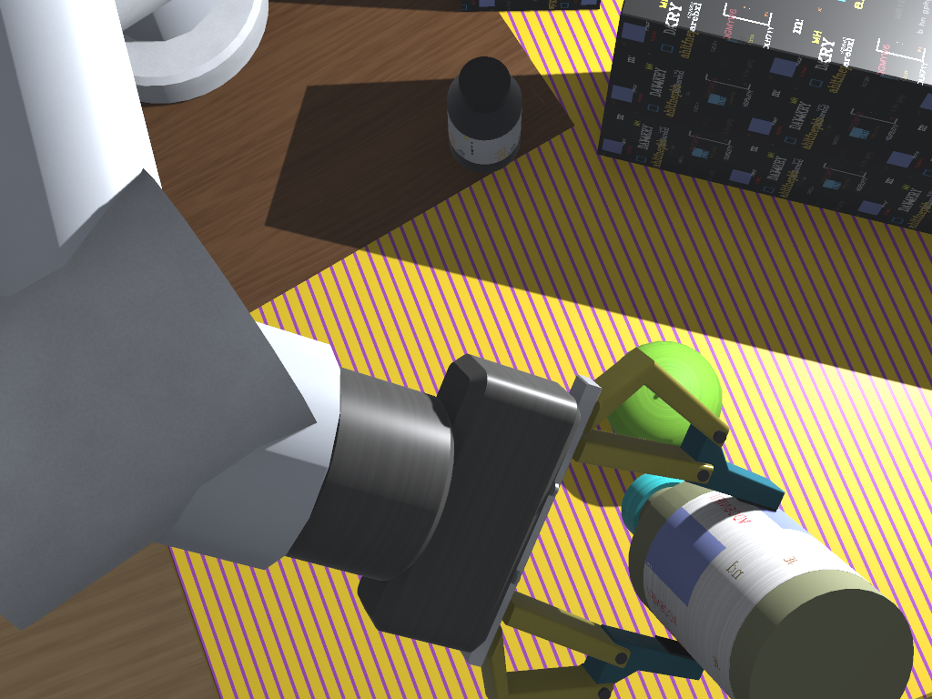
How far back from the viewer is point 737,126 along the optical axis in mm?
1010

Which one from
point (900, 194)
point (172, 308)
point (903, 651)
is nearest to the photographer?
point (172, 308)

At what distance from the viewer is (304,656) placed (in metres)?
1.025

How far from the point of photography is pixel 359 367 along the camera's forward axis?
42.13 inches

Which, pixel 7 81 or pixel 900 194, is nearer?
pixel 7 81

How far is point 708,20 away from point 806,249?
0.222 m

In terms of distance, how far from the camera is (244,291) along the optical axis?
1.083 metres

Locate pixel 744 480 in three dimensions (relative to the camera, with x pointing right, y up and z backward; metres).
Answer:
(0.100, -0.047, -0.635)

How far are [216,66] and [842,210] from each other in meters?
0.394

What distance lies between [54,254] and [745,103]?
0.545m

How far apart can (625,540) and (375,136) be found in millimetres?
296

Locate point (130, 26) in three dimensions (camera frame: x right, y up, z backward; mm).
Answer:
(-203, 195, -1071)

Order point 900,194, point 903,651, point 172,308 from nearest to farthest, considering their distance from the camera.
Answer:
point 172,308
point 903,651
point 900,194

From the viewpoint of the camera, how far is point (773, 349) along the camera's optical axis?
1.071 m

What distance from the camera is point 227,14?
109.3cm

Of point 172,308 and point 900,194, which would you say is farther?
point 900,194

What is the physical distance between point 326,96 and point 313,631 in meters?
0.334

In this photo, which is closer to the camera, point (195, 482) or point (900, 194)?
point (195, 482)

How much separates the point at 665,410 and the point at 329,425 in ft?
1.559

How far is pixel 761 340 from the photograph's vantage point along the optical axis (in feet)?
3.517

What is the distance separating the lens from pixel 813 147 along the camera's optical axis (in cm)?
101.1

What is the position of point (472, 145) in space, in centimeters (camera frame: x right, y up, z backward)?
(0.4, 12.2, -106.0)

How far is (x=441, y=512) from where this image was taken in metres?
0.574
